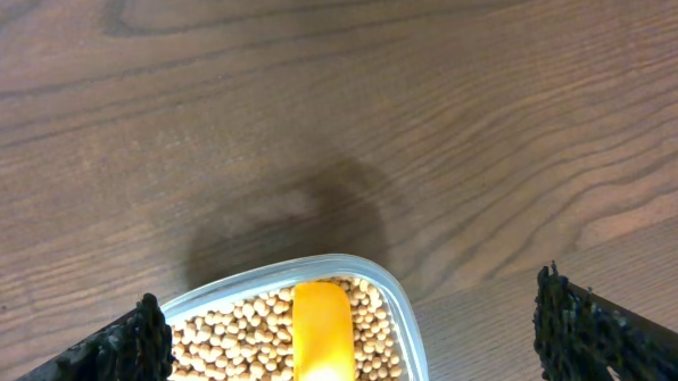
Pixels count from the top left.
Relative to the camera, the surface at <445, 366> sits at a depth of 29 cm.
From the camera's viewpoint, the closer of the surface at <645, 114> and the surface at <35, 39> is the surface at <35, 39>.
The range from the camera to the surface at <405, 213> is 28 cm.
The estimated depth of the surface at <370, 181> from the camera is 28 cm.
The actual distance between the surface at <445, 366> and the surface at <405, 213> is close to 13 cm.
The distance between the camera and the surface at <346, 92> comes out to 27 cm.
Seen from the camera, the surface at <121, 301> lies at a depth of 26 cm.
